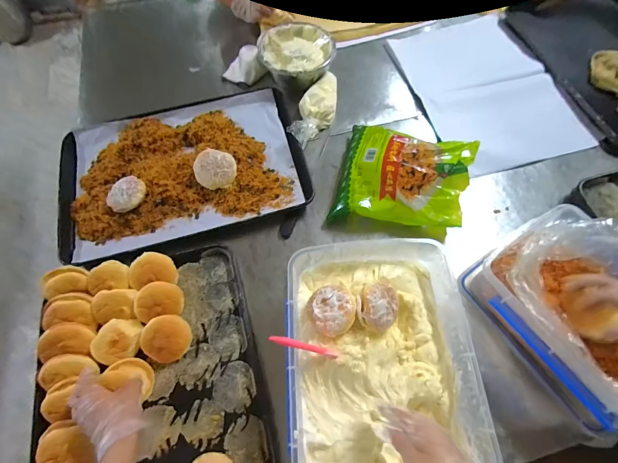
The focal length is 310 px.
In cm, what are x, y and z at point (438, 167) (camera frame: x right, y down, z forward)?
(27.8, -13.7, 65.4)

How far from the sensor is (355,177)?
700mm

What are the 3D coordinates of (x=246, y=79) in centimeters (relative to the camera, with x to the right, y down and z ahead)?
(-18.2, -44.7, 90.7)

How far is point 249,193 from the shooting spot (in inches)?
29.49

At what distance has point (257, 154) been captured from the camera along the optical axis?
2.600 ft

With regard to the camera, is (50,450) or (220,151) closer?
(50,450)

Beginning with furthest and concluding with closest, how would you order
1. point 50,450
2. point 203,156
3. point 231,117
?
1. point 231,117
2. point 203,156
3. point 50,450

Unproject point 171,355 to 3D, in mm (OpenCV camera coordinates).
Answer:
(-267, 242, 596)

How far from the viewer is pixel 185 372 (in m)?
0.601

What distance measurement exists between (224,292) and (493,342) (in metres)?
0.569

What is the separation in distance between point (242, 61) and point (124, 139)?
41.7cm

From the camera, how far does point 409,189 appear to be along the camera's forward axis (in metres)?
0.667

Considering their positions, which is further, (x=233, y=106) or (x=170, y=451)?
(x=233, y=106)

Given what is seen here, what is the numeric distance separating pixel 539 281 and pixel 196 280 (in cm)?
67.5

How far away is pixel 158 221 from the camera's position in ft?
2.429

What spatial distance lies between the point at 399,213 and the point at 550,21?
2.840ft

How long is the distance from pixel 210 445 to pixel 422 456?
0.377 m

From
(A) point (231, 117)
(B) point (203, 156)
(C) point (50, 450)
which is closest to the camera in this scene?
(C) point (50, 450)

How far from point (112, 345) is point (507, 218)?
2.905ft

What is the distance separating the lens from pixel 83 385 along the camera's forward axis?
502 millimetres

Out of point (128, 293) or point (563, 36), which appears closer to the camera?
point (128, 293)

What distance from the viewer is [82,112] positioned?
904 millimetres

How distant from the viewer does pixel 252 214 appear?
0.741m
